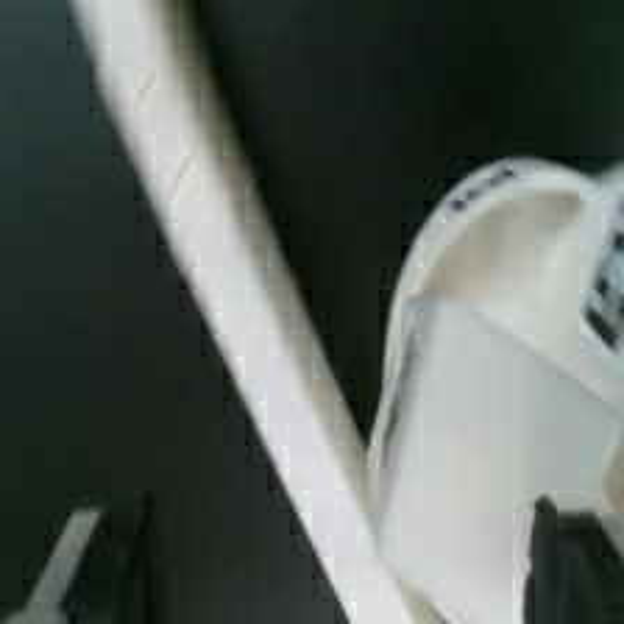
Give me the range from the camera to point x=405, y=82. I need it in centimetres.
Roughly 17.2 cm
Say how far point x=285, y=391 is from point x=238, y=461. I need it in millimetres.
Roughly 55 mm
